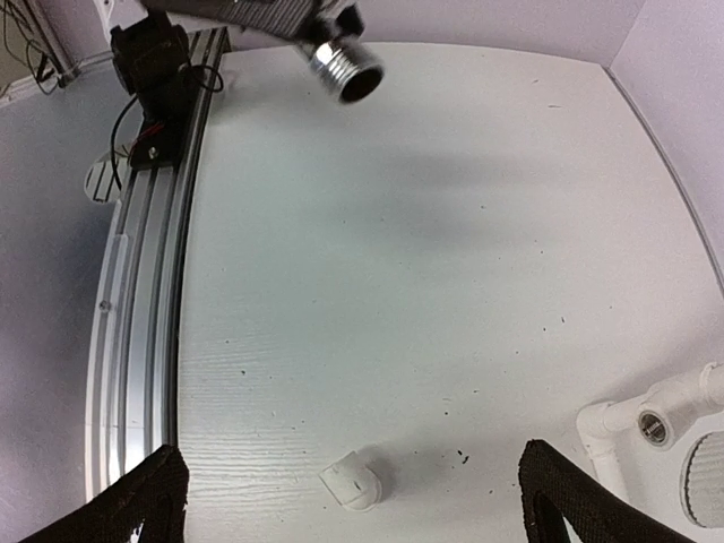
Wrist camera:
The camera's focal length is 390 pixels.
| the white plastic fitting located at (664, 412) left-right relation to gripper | Right. |
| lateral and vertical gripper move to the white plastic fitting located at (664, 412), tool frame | Right by 189 millimeters, then down by 67 millimeters. |
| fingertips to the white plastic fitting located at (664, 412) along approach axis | 57 millimeters. |
